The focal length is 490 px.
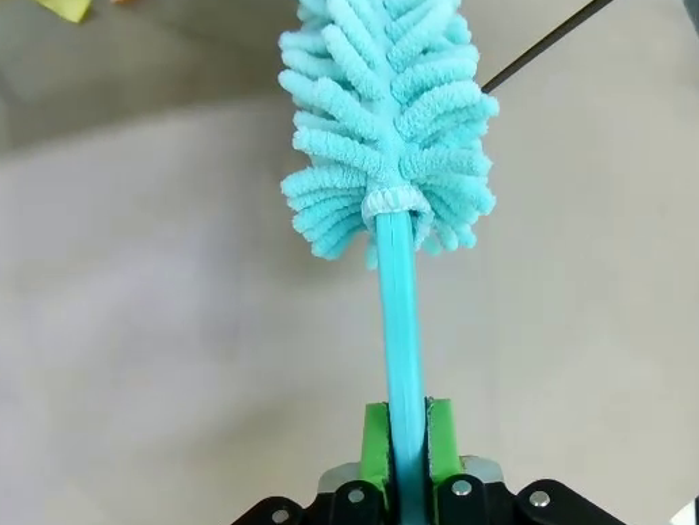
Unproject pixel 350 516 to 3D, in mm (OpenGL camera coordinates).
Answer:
(0, -51, -91)

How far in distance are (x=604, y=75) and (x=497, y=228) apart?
208 millimetres

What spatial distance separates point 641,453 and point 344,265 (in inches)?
11.73

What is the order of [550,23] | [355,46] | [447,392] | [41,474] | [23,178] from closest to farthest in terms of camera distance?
[355,46] < [41,474] < [23,178] < [447,392] < [550,23]

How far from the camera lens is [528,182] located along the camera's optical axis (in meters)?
0.338

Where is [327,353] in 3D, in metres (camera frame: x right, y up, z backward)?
(-0.013, -0.052, -0.277)

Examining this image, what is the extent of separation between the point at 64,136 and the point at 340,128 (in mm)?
209

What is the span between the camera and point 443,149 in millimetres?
128

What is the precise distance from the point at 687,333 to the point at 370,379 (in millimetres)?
313

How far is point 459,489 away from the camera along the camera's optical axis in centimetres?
9.6

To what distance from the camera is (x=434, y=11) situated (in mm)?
128

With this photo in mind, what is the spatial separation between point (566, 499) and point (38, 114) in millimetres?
315

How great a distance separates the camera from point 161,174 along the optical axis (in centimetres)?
26.5

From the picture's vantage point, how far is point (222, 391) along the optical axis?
0.843 ft

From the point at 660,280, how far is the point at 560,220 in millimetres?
127

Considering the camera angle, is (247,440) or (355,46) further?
(247,440)

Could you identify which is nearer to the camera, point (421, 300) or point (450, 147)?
point (450, 147)

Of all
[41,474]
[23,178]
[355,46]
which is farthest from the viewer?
[23,178]

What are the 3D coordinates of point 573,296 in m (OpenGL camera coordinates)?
(0.165, -0.024, -0.336)

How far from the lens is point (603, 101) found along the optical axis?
1.242 feet

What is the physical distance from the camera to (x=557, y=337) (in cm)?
32.6

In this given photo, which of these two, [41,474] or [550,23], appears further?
[550,23]

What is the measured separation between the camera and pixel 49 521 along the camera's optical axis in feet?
0.700
